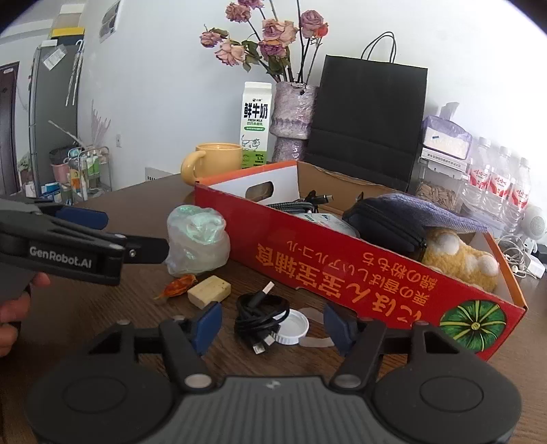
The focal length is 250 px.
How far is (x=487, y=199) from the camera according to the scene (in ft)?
1.41

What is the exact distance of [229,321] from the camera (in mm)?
188

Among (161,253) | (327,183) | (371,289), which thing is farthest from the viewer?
(327,183)

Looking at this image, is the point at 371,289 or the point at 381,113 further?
the point at 381,113

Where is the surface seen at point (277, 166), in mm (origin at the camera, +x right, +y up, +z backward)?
(5, 121, -373)

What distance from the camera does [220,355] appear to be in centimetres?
16.0

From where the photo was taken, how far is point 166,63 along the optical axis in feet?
2.86

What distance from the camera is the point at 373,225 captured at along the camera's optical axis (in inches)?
7.87

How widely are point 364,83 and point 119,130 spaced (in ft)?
4.86

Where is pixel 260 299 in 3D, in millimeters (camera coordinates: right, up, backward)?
(-10, -41, -192)

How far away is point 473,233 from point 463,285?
232 mm

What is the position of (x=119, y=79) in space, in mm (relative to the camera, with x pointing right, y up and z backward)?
(-976, 1061, -1119)

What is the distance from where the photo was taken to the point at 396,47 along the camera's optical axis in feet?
1.46

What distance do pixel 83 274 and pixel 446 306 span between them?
0.22 meters

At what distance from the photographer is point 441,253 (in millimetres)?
189

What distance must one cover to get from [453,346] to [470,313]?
11.7 centimetres

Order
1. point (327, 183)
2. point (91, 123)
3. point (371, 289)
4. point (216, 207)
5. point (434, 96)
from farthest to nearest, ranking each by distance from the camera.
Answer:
point (91, 123) → point (434, 96) → point (327, 183) → point (216, 207) → point (371, 289)

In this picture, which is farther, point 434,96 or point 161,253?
point 434,96

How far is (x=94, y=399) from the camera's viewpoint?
40mm

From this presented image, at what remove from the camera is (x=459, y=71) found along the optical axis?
382 mm

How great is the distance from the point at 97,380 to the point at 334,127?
23.97 inches

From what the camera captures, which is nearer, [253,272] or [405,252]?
[405,252]

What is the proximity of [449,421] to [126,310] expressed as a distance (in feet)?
0.71
